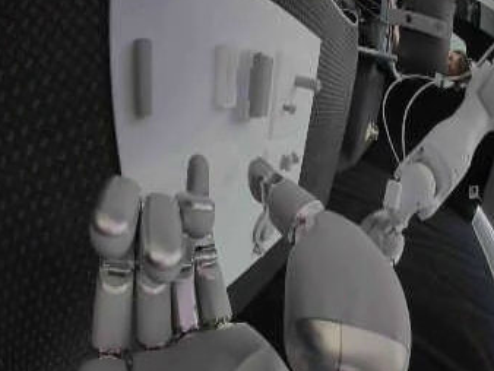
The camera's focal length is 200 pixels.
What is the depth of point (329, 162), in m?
0.639
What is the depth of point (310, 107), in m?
0.379
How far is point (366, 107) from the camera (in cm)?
118.6
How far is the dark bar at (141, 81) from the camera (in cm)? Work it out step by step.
Real size ≈ 5.1 cm
Edges: (141, 38), (141, 119)
Size in pixels = 119 − 38 = 81 px
Distance from the camera = focal length × real size / size in pixels = 200 × 5.1 / 81 = 12.6 cm
